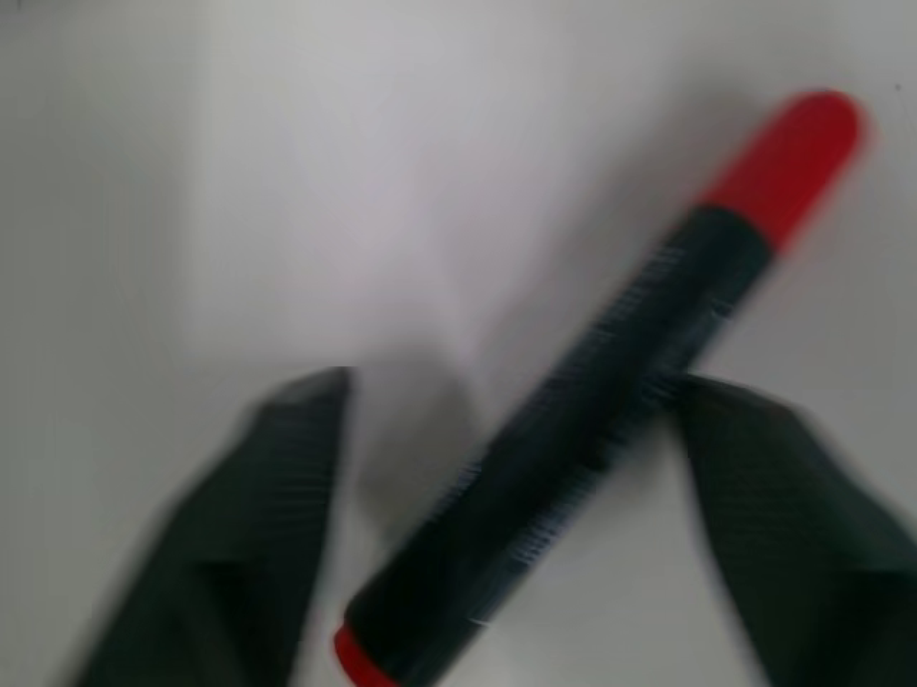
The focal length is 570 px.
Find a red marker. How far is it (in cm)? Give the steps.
Position in the image: (427, 601)
Endpoints: (564, 358), (642, 425)
Size in pixels = sqrt((642 - 564)**2 + (425 - 358)**2) = 103 px
Physical size ~ 1.6 cm
Depth = focal length * physical size / size in pixels = 570 * 1.6 / 103 = 8.9 cm
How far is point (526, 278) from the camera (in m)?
0.107
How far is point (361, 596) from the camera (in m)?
0.089
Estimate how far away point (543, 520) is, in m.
0.087
